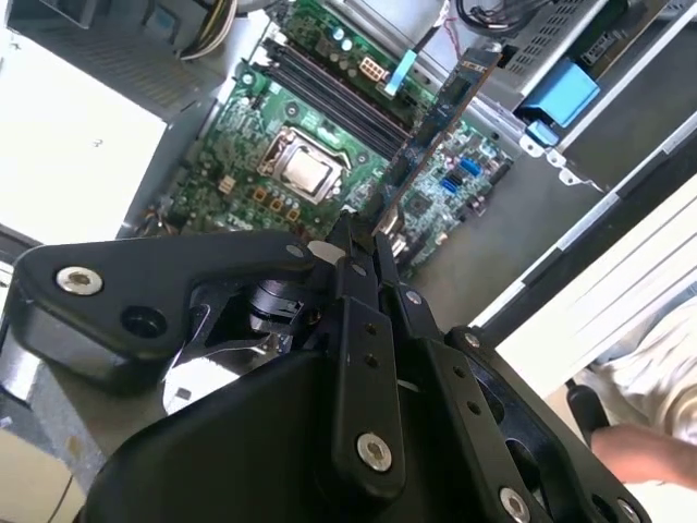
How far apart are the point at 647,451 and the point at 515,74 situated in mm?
822

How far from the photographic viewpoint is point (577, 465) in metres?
0.08

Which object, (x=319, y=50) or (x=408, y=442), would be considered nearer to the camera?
(x=408, y=442)

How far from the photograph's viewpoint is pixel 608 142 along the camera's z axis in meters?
0.27

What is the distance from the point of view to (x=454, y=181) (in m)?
0.40

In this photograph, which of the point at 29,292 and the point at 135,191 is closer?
the point at 29,292

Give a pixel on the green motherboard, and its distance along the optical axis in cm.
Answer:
(235, 165), 39.6 cm

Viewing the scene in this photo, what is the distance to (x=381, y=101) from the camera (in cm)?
36.4

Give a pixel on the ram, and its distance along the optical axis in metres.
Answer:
(436, 137), 0.148 metres

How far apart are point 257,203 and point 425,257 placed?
0.18 m

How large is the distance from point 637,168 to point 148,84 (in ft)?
0.97

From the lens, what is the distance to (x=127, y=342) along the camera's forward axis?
0.207 ft

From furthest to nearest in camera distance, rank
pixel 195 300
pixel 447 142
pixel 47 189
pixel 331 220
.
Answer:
pixel 331 220, pixel 447 142, pixel 47 189, pixel 195 300

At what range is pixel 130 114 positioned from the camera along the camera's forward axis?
234mm

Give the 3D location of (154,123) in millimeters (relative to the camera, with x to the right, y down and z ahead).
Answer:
(-107, -76, 237)

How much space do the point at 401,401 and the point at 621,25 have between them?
23.7 cm

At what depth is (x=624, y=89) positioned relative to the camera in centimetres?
27.7

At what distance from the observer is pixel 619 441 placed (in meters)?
0.84

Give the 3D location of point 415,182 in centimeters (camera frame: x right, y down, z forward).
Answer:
(6.5, -7.4, 40.8)
